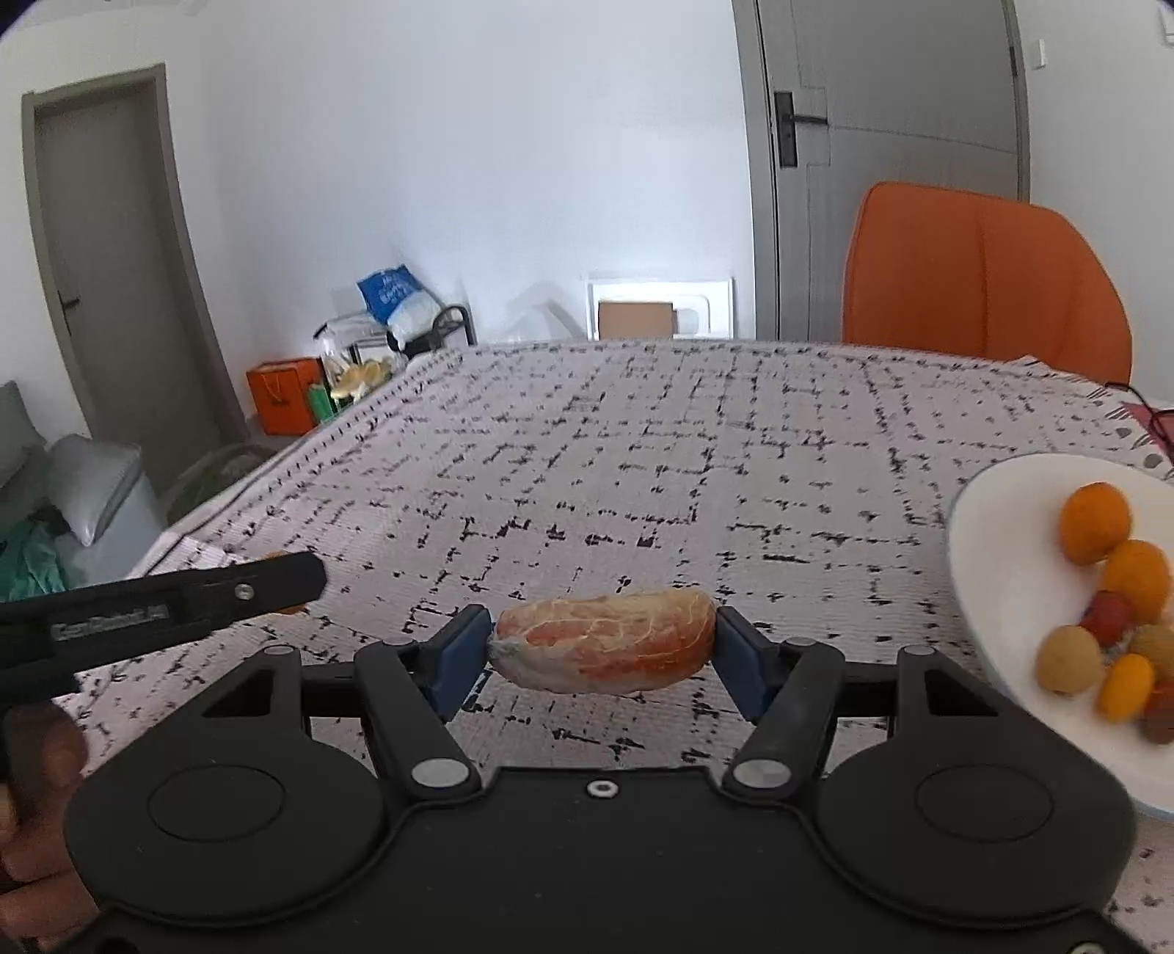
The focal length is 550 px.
Query: Keeping the orange box at pixel (279, 385) where it is, which way must the peeled segment be moved to reach it, right or left?
Result: Left.
Query: Up or down: where is the orange box at pixel (279, 385) in the image relative to the peeled segment?
Result: Up.
Query: In the picture, would the white plate at pixel (1017, 588) be moved right or left to get to the orange box at pixel (279, 385)?
Result: Left.
Query: Compared to the orange box at pixel (279, 385), is the white plate at pixel (1017, 588) down or up on screen?
Result: Down.
